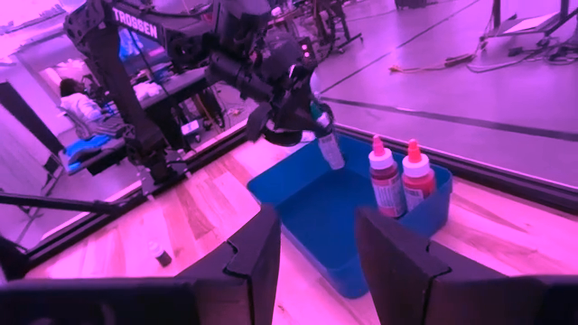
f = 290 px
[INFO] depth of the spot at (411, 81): 10.3 ft
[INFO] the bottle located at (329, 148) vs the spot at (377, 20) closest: The bottle located at (329, 148)
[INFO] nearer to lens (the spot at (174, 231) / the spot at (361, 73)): The spot at (174, 231)
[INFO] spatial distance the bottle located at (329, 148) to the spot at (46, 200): 2.1 ft
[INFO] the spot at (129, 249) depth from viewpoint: 1.9 ft
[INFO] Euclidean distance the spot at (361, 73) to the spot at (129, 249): 12.5 ft
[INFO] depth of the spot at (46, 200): 2.2 ft
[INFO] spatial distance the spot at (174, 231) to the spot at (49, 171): 15.1 ft
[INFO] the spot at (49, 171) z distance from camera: 13.1 ft
